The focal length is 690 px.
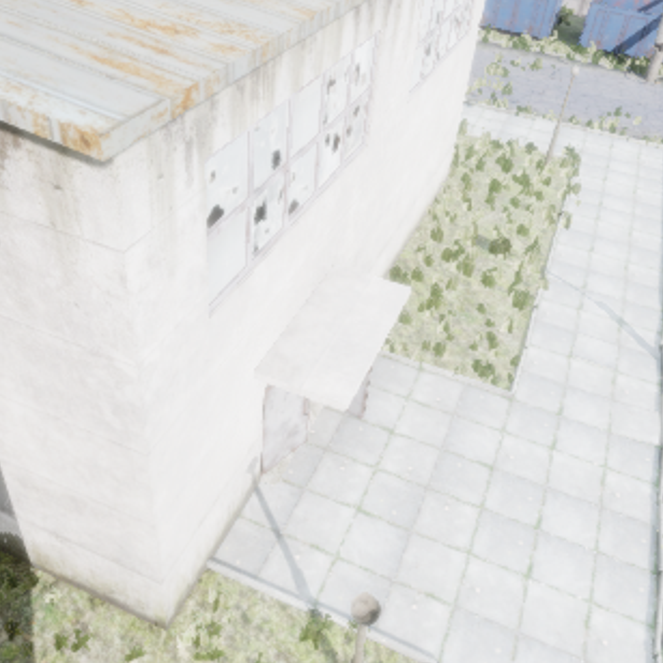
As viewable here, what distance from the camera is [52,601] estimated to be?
1051cm

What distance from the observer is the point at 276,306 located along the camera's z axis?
34.0ft

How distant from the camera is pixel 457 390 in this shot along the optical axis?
48.4ft

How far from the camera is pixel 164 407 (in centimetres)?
785

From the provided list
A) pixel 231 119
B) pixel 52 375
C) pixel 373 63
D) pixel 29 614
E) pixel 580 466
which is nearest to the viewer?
pixel 231 119

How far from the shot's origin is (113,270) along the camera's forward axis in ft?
20.5

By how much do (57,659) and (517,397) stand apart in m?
9.73

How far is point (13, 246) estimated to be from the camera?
21.6ft

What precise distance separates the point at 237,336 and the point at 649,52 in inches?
1281

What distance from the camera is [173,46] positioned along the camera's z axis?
5944 millimetres

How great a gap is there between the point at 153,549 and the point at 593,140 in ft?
75.1

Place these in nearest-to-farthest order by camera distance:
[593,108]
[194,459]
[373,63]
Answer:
[194,459], [373,63], [593,108]

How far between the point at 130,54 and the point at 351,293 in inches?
269

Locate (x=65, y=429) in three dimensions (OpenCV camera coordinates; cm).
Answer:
(-313, 112, 818)

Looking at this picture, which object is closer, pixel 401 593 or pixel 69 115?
pixel 69 115

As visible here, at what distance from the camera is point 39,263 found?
21.6 feet

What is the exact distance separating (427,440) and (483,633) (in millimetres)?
3811

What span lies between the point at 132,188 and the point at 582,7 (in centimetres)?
4139

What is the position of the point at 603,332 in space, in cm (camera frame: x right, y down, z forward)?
(660, -3, 1673)

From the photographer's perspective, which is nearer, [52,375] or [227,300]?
[52,375]

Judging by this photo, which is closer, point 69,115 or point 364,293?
point 69,115

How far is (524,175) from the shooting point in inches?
868

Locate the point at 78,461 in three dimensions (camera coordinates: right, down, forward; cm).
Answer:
(-308, 156, 850)
